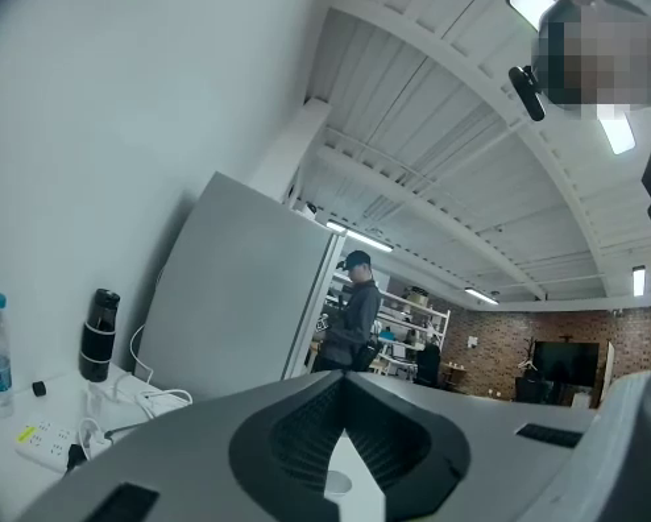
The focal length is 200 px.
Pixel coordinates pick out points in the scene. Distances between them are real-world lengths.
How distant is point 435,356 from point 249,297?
125.07 inches

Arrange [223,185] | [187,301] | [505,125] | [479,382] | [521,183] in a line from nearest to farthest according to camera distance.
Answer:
1. [187,301]
2. [223,185]
3. [505,125]
4. [521,183]
5. [479,382]

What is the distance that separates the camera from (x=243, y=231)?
0.67 meters

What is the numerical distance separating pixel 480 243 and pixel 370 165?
2008 millimetres

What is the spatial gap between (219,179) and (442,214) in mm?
2631

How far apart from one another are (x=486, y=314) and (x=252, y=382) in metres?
5.41

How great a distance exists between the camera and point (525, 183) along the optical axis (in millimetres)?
1425

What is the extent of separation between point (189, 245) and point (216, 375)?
1.413ft

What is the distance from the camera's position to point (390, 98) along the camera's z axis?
1388mm

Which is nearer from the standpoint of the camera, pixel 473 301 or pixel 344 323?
pixel 344 323

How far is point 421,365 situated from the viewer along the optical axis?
8.985 ft

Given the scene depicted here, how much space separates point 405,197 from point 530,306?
384.8 centimetres

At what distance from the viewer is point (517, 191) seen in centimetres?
156.4

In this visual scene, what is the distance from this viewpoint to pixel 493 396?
3.00 m

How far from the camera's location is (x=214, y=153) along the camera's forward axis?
0.76 meters

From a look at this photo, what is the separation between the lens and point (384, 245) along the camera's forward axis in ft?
10.30

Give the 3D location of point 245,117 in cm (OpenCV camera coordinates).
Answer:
(-40.0, -69.2, 84.1)

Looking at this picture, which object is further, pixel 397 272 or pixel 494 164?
pixel 397 272

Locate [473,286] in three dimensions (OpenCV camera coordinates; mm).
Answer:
(3409, 586, 3878)

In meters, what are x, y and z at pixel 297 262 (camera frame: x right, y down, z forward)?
(-0.104, 0.007, 0.731)

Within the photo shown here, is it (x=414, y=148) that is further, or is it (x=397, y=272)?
(x=397, y=272)

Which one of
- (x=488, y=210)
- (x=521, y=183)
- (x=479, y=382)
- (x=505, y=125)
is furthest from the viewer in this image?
(x=479, y=382)

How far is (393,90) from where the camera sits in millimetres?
1309
